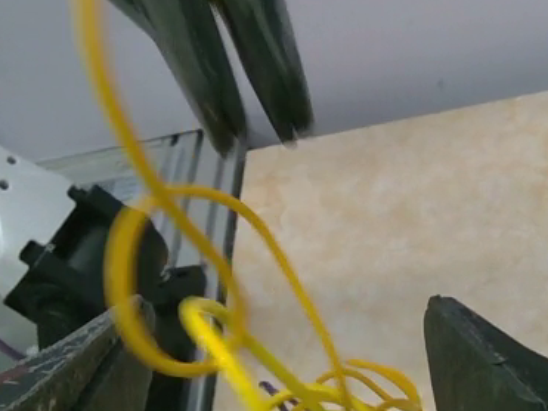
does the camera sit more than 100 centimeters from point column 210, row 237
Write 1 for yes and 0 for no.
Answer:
0
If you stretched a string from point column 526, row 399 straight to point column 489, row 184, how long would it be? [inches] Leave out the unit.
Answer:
18.0
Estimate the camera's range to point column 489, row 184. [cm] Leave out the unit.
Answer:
51.5
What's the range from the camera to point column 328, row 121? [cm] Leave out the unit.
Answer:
67.9
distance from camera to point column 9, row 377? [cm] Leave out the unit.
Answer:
9.7
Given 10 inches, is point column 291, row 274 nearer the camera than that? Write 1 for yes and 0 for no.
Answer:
0
